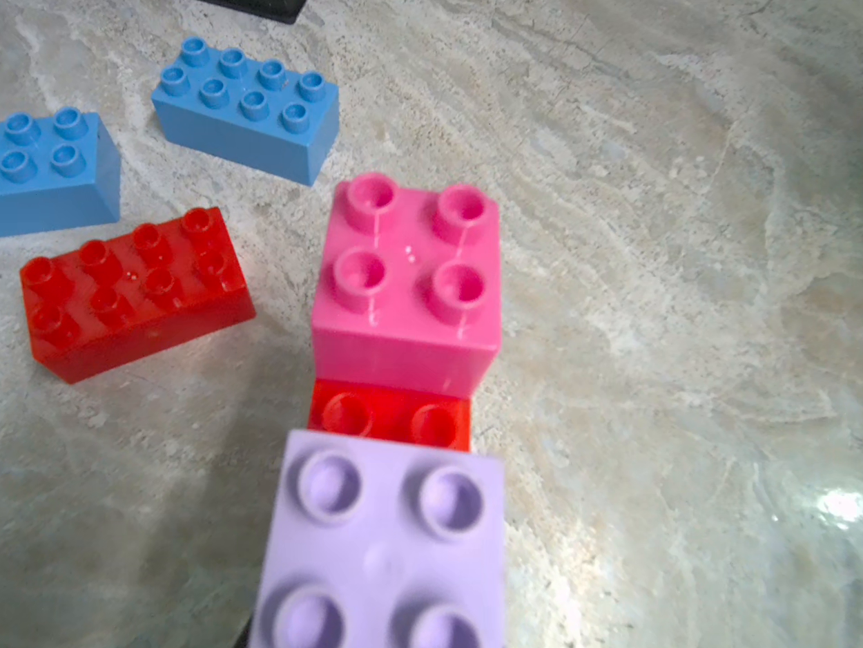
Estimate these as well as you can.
[request] If the photo were rotated 180 degrees, which side of the pink brick at <406, 287> would the blue brick at <5, 173> be on, right or left?
[reply] Right.
[request] After spinning the image a full circle, would the blue brick at <5, 173> lie left or right of centre?
[reply] Left.
[request] Sweeping your gaze from the left side of the picture, which of the loose red brick at <134, 294> or the lilac brick at <383, 575> would you notice later?
[reply] The lilac brick.
[request] Poking the lilac brick at <383, 575> so it drifts toward the loose red brick at <134, 294>: right or left side, as the camera sees it?
[reply] Right.
[request] To bring the camera into contact with one of the pink brick at <406, 287> or the loose red brick at <134, 294>, which needs less travel?
[reply] The pink brick.
[request] To focus on the pink brick at <406, 287> instead of the loose red brick at <134, 294>, should a photographer set the lens nearer or farther?
[reply] Nearer.
